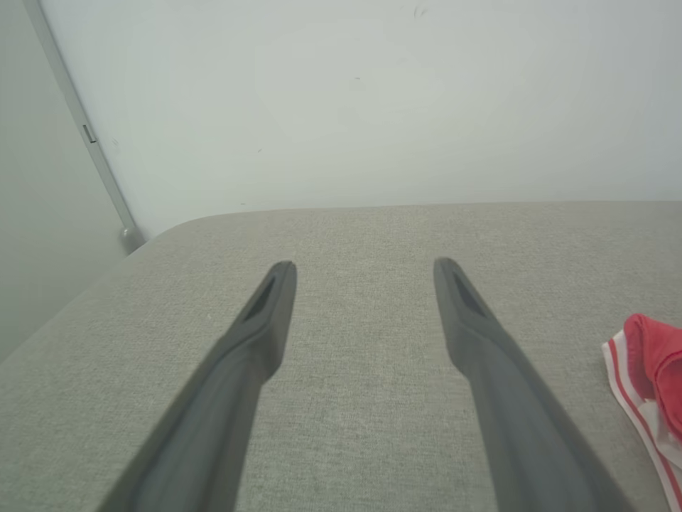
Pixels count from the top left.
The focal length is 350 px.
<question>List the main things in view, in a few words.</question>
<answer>Gripper fingers, grey surface, white wall, folded cloth</answer>
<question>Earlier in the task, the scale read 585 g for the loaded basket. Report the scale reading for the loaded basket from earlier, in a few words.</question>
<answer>585 g</answer>
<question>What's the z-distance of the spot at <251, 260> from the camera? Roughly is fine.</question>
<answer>40 centimetres</answer>
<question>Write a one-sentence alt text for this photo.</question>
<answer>Two grey gripper fingers reach over a grey textured surface, with a red and white cloth at the right edge.</answer>
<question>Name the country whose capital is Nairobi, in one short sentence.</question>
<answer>Nairobi is the capital of Kenya.</answer>
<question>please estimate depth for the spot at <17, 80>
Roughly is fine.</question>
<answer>61 centimetres</answer>
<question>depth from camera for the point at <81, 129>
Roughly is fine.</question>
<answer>74 centimetres</answer>
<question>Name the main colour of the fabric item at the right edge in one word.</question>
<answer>Red</answer>
